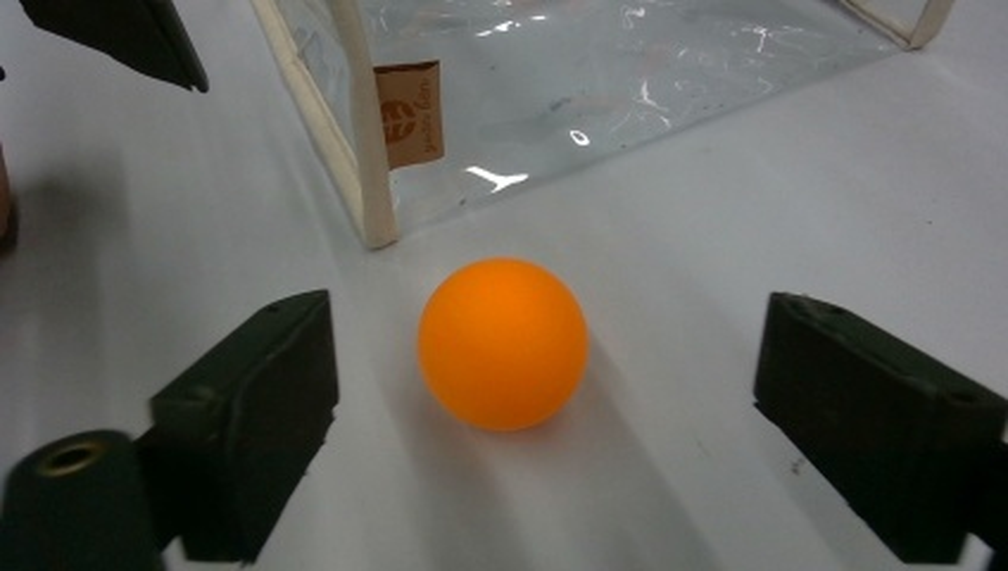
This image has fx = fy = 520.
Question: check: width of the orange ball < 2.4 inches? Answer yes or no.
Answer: Yes

